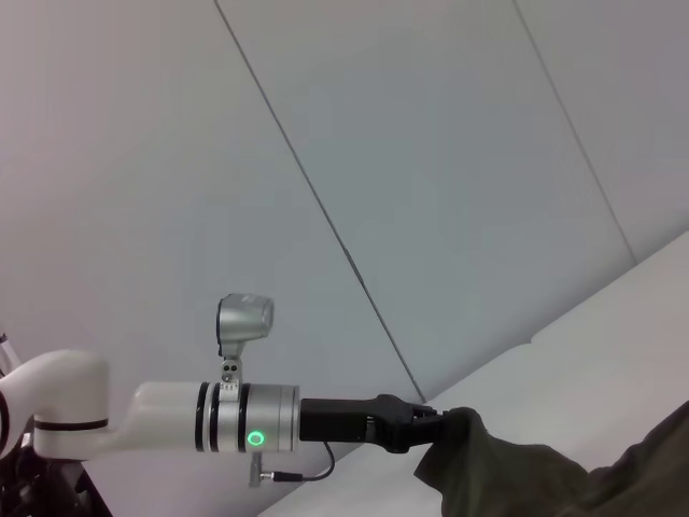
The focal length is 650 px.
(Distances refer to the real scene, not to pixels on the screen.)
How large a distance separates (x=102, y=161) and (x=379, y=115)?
0.350 meters

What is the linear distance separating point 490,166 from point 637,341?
325mm

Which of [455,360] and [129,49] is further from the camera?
[455,360]

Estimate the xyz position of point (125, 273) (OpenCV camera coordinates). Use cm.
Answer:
(-26.4, 1.3, 77.1)

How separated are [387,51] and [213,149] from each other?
0.873 feet

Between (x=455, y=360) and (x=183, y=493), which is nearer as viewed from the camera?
(x=183, y=493)

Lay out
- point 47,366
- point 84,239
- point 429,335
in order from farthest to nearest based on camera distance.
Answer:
point 429,335, point 84,239, point 47,366

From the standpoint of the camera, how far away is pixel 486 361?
91.3cm

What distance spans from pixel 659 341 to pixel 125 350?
0.591 metres

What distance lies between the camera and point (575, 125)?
3.139 ft

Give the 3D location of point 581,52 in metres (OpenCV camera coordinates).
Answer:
(0.336, -0.304, 0.956)

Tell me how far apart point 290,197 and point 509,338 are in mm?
371

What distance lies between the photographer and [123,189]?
0.767m

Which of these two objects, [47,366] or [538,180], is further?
[538,180]

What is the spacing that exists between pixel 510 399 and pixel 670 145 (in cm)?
52.9

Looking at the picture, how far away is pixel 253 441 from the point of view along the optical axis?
1.665 ft

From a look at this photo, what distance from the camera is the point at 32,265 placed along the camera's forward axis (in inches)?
29.13

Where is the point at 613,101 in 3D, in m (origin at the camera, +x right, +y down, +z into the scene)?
(0.389, -0.237, 0.974)

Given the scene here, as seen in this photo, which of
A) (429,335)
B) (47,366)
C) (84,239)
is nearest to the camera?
(47,366)

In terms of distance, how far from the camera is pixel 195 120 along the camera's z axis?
79.0 centimetres

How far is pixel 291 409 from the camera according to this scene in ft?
1.676

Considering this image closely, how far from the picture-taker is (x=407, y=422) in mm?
514

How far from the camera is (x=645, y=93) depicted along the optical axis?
989 mm
